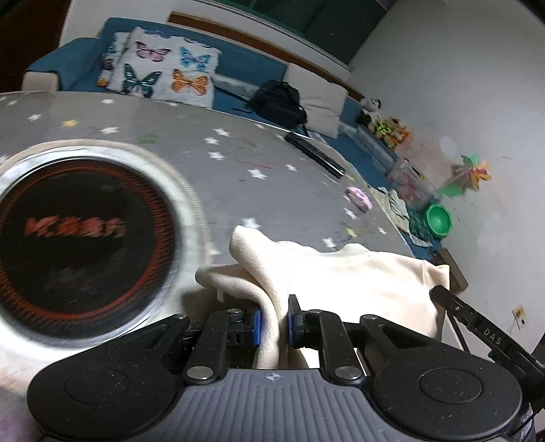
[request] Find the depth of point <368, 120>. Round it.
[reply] 210 cm
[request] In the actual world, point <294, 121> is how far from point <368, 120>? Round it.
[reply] 98 cm
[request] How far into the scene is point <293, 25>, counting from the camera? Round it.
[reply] 192 cm
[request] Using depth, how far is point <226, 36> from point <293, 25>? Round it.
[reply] 97 cm
